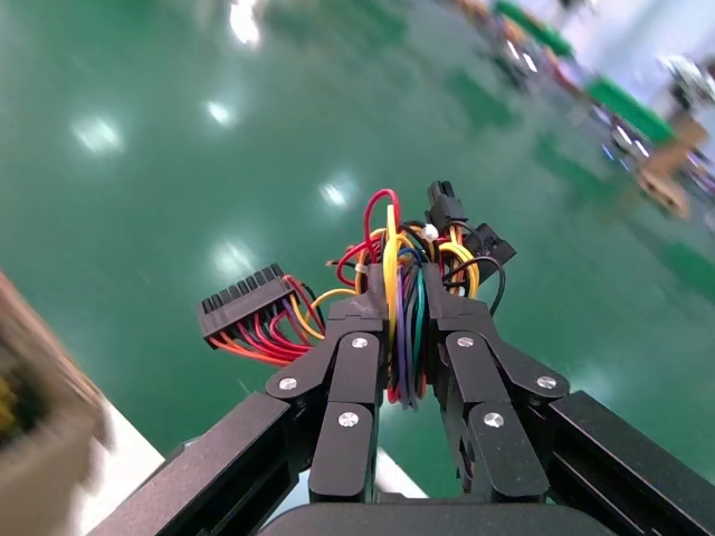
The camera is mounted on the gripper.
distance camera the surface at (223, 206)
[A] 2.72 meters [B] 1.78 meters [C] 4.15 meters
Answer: B
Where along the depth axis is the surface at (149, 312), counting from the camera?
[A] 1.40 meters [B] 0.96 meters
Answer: A
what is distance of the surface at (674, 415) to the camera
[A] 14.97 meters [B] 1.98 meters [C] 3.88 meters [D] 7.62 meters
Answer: B
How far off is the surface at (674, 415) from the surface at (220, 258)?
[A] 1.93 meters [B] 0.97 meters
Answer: A
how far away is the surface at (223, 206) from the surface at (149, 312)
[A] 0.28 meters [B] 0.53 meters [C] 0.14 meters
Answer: B
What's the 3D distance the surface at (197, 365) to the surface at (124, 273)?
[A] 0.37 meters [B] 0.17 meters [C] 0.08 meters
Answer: A
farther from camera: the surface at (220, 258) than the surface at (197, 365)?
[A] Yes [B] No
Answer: A
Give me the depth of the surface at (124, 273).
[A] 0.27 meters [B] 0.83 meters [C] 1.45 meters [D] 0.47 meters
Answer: C
